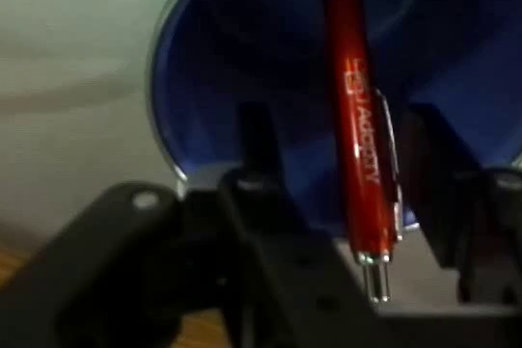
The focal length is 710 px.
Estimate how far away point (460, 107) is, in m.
0.20
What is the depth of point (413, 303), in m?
0.34
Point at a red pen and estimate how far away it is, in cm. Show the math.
Pixel: (357, 105)
Opposite edges: (333, 109), (379, 103)
Size in pixels = sqrt((379 - 333)^2 + (109 - 103)^2) = 46 px
Real size: about 1.1 cm
Depth = focal length * real size / size in pixels = 710 * 1.1 / 46 = 17.0 cm
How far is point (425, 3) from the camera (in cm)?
22.6
